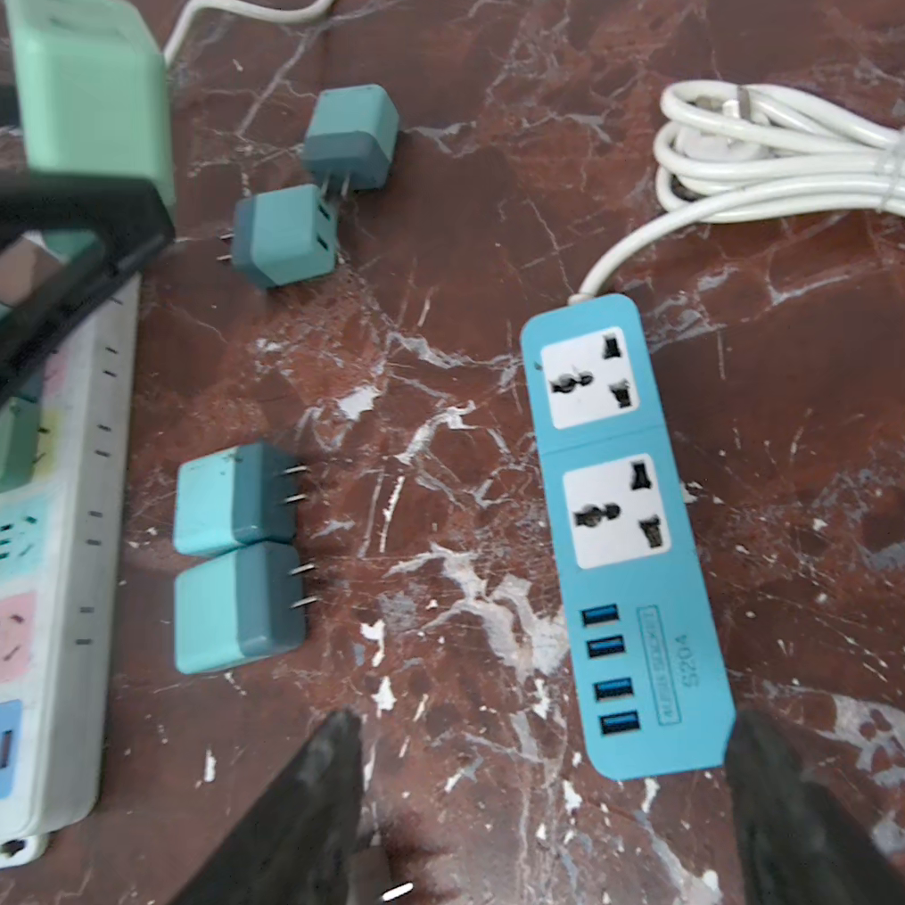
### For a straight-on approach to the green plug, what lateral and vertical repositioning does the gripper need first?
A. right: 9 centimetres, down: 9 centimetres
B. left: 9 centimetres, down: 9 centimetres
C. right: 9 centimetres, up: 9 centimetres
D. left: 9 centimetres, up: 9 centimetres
D. left: 9 centimetres, up: 9 centimetres

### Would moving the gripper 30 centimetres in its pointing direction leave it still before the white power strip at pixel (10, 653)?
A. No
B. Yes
A. No

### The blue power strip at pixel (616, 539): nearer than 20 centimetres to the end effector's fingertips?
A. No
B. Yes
B. Yes

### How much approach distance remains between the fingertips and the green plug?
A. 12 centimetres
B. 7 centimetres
B. 7 centimetres

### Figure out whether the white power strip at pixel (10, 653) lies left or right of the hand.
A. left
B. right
A. left

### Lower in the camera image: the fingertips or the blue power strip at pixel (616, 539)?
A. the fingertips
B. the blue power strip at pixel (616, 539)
A. the fingertips

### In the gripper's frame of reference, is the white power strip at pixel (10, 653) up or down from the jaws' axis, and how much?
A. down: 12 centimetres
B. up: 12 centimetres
A. down: 12 centimetres

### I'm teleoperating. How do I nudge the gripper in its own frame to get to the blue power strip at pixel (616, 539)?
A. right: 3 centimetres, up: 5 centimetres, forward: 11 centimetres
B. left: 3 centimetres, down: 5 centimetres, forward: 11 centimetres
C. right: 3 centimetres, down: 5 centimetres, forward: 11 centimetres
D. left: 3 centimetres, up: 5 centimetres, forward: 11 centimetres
C. right: 3 centimetres, down: 5 centimetres, forward: 11 centimetres

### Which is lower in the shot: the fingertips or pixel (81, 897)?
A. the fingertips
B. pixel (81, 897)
B. pixel (81, 897)

